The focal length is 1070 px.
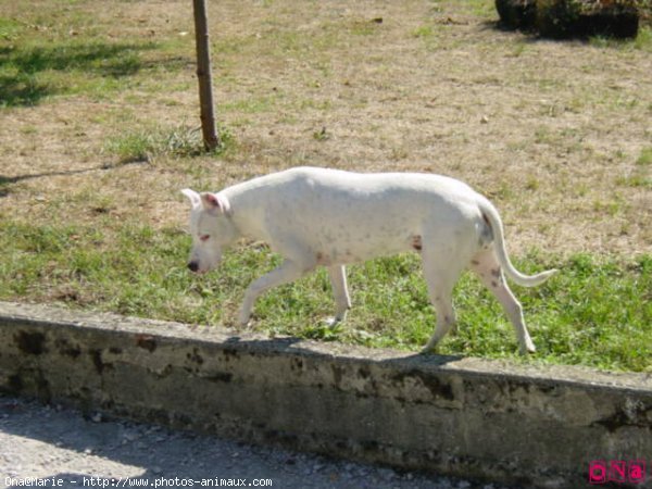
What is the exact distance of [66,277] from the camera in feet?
23.6

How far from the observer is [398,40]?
15.3 metres

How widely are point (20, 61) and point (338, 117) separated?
5555 millimetres

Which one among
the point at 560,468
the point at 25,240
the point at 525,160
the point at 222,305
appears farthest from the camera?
the point at 525,160

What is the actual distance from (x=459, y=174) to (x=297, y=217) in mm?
3776

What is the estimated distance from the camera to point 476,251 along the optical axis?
536cm

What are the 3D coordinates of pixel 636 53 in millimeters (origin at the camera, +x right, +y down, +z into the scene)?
(3936, -2419, 13578)

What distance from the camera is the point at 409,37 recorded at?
15.4 meters

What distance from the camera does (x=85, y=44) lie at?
15703 millimetres

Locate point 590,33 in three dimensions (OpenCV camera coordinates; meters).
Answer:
(3.63, -2.90, 14.69)

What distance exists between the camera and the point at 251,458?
17.8 ft

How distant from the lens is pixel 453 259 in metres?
5.25

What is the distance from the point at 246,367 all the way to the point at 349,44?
10339mm

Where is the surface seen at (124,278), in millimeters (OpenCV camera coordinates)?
(-1340, 228, 7117)

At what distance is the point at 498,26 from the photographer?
15.8 metres

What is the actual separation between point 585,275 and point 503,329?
44.6 inches

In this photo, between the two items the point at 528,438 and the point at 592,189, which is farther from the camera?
the point at 592,189

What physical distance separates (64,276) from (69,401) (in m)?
1.40

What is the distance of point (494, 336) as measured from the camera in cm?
588

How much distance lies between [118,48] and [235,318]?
9.82 metres

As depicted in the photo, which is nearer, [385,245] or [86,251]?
[385,245]

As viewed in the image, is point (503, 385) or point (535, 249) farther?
point (535, 249)

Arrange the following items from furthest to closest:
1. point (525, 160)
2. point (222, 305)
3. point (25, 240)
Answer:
point (525, 160) → point (25, 240) → point (222, 305)
